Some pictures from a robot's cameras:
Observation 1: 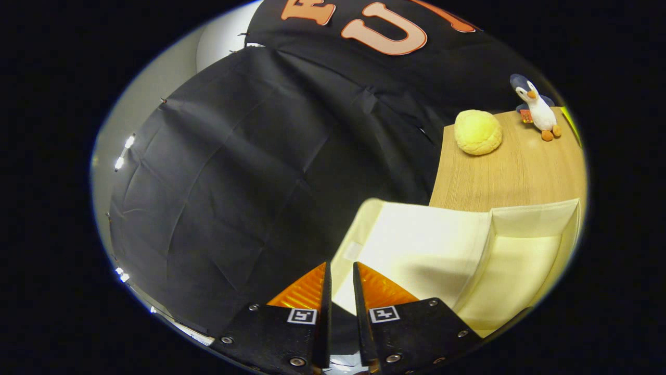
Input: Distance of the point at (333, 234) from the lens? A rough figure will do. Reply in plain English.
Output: I'd say 740 millimetres.
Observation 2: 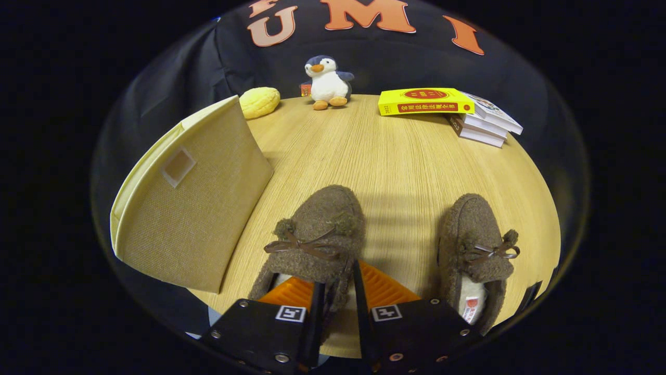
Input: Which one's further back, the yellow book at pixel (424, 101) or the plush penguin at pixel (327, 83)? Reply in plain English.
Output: The plush penguin is further.
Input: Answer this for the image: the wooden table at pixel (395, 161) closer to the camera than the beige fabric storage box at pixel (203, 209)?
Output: no
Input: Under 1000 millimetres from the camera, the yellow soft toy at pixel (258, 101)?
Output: yes
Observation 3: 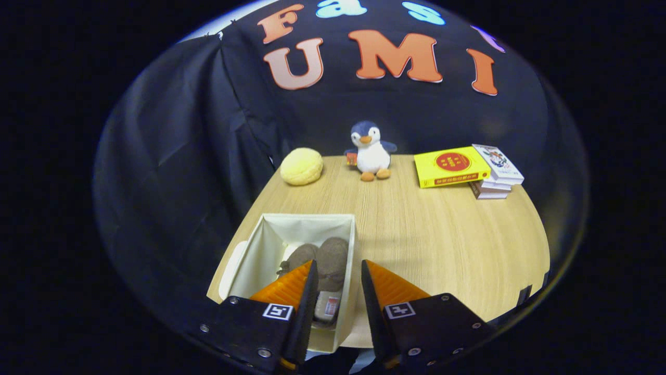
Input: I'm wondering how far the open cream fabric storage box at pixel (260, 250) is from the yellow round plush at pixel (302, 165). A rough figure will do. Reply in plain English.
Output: roughly 366 millimetres
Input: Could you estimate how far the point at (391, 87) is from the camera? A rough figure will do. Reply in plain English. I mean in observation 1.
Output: 661 millimetres or so.
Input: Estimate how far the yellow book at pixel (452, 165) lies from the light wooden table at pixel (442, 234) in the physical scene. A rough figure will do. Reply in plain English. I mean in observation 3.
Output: Close to 280 millimetres.
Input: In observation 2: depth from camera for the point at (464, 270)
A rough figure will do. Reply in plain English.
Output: The camera is 101 millimetres from the point at (464, 270).
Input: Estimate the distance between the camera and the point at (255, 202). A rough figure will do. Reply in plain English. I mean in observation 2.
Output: I'd estimate 250 millimetres.
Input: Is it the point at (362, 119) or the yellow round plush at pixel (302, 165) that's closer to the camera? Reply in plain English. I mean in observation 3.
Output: The yellow round plush at pixel (302, 165) is closer.
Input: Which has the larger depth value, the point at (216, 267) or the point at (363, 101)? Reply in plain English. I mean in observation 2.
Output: It's the point at (363, 101).
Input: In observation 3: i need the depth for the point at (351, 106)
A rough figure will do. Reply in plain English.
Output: Looks like 665 millimetres.
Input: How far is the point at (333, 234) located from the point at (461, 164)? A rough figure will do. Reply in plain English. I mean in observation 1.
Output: Straight line: 601 millimetres.
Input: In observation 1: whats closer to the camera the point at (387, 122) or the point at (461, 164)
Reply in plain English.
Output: The point at (461, 164) sits closer.
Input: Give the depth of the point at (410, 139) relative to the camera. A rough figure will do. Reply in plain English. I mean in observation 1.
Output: Its depth is about 819 millimetres.
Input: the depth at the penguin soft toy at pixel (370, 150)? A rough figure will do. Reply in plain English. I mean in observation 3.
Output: Its depth is about 554 millimetres.
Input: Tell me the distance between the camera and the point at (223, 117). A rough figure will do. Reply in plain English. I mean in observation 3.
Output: Looks like 708 millimetres.
